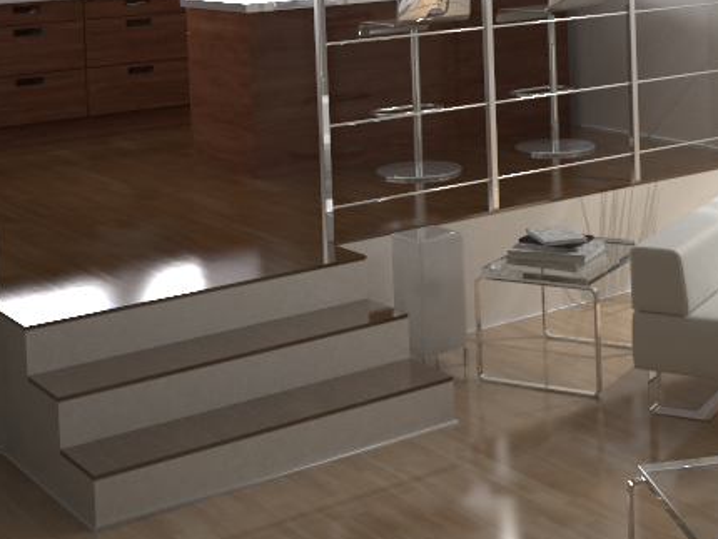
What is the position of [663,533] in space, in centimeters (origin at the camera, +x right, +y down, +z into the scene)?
(81, 68, 404)

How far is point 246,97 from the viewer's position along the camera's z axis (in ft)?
21.7

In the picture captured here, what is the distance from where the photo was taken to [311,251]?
5317 mm

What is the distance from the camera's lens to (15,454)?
15.9 feet

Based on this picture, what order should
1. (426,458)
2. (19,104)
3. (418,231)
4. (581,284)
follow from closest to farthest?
(426,458)
(581,284)
(418,231)
(19,104)

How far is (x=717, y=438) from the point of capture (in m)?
4.64

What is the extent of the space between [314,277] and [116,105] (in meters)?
3.29

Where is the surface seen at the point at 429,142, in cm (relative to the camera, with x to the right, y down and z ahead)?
(34, -61, 713)

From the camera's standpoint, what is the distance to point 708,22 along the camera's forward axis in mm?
6703

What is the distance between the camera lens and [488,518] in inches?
166

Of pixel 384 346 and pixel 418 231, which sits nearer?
pixel 384 346

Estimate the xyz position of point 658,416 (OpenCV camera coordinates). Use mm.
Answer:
(964, 463, 4848)

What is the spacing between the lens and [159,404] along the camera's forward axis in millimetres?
4615

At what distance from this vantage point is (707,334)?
14.9 feet

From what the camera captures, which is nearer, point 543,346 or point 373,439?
point 373,439

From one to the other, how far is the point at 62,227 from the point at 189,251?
739 millimetres

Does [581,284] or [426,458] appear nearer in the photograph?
[426,458]

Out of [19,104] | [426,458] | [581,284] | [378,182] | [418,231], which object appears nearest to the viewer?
[426,458]

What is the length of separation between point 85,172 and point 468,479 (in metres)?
3.21

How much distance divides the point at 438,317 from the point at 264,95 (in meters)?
1.72

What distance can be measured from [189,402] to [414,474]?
72 cm

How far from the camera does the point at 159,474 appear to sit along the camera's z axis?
172 inches

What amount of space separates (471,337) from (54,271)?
158 cm
